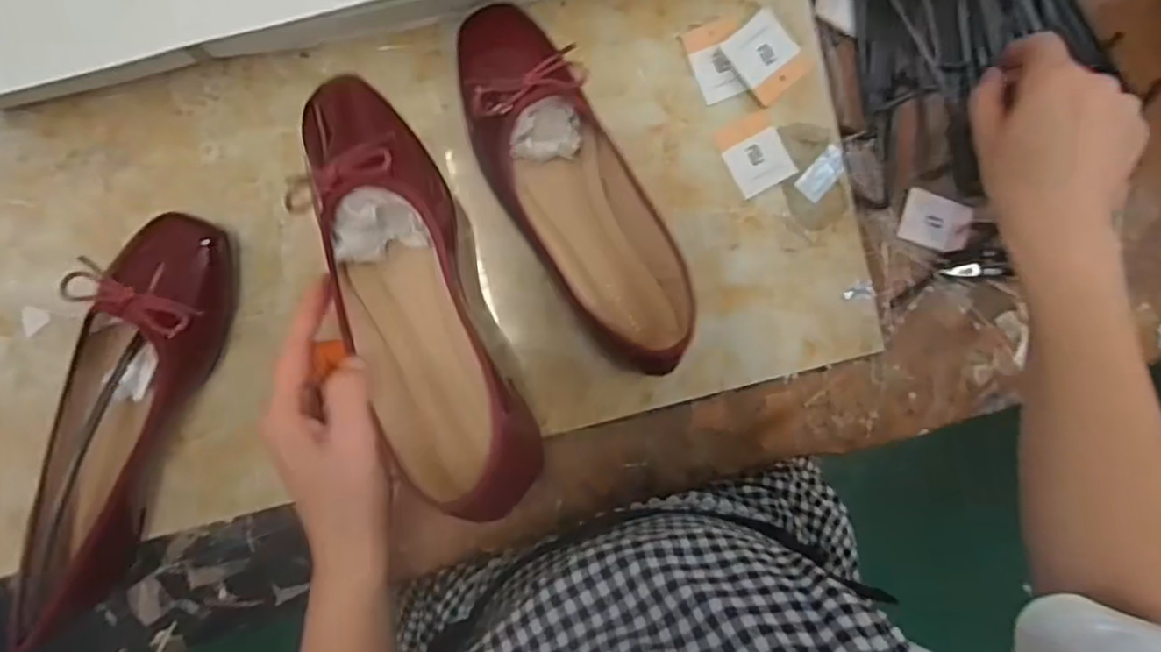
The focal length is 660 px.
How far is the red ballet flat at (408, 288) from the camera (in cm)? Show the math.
Edge pixels: (334, 76), (487, 520)
Physical span ~ 25.2 cm
Span in pixels = sqrt((487 - 334)**2 + (520 - 76)**2) = 470 px
Distance = focal length * physical span / span in pixels = 660 * 25.2 / 470 = 35.4 cm
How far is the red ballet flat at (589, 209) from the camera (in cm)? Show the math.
Edge pixels: (470, 14), (668, 374)
Physical span ~ 25.8 cm
Span in pixels = sqrt((668 - 470)**2 + (374 - 14)**2) = 411 px
Distance = focal length * physical span / span in pixels = 660 * 25.8 / 411 = 41.4 cm
